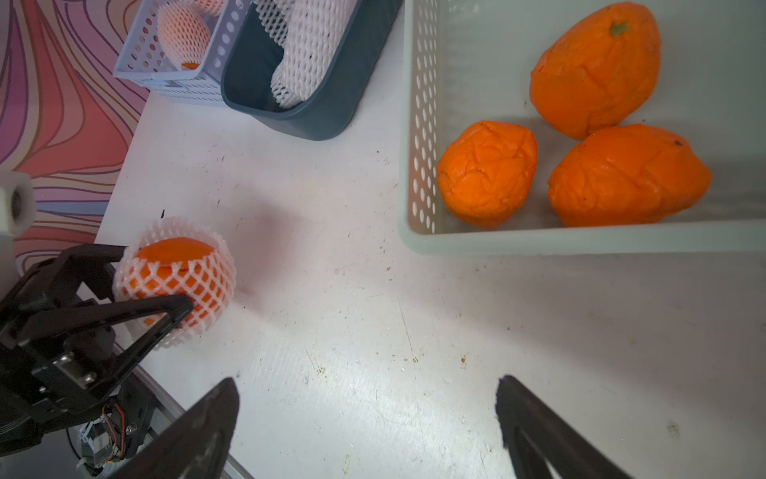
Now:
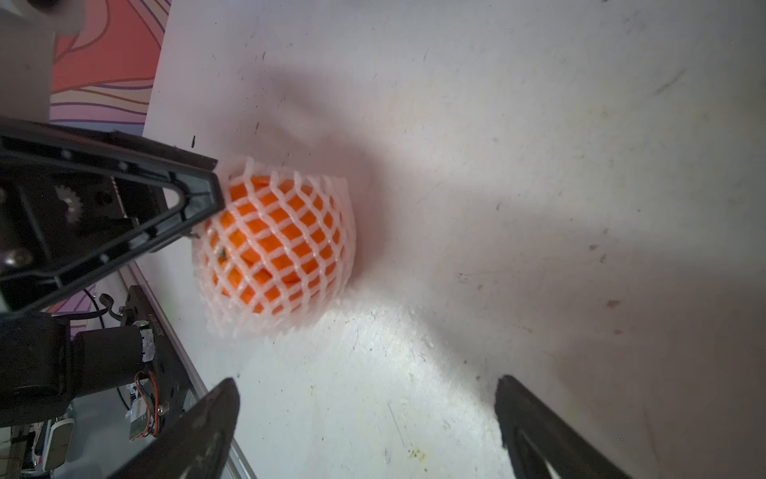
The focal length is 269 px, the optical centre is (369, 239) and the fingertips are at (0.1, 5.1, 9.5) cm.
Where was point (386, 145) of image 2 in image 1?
[299, 210]
